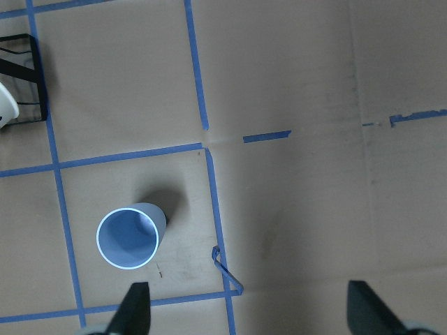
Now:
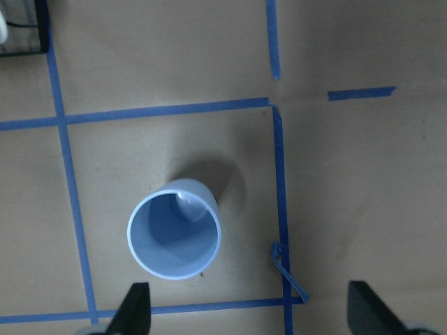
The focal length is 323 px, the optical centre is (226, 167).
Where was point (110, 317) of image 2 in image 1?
[94, 313]
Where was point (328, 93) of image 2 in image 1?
[243, 137]
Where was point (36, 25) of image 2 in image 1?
[38, 102]
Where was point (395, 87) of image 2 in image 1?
[290, 131]
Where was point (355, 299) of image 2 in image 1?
on the gripper
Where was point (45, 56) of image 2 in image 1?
[44, 122]
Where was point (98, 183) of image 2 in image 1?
[83, 210]
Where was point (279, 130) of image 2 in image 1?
[210, 165]
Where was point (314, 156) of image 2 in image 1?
[237, 182]
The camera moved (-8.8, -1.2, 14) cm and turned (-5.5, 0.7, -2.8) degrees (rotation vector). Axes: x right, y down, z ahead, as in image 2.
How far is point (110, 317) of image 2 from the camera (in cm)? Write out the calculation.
Match in image 1: (94, 313)
Lens distortion: small
Without the rotation = (94, 313) rotated by (5.5, -0.7, 2.8) degrees = (88, 271)
Shift in y = 271 − 317 = -46 px
Pixels from centre = 271 − 167 = 104 px
Depth = (focal length × move down − pixels from centre × move ahead) / shift = (323 × (-1.2) − 104 × 14) / (-46) = (-387.6 − 1456) / (-46) = -1843.6 / (-46) = 40.1 cm
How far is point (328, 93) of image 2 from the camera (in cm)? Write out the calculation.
Match in image 1: (243, 137)
Lens distortion: small
Without the rotation = (243, 137) rotated by (5.5, -0.7, 2.8) degrees = (241, 106)
Shift in x = 241 − 328 = -87 px
Pixels from centre = 241 − 226 = 15 px
Depth = (focal length × move right − pixels from centre × move ahead) / shift = (323 × (-8.8) − 15 × 14) / (-87) = (-2842.4 − 210) / (-87) = -3052.4 / (-87) = 35.1 cm
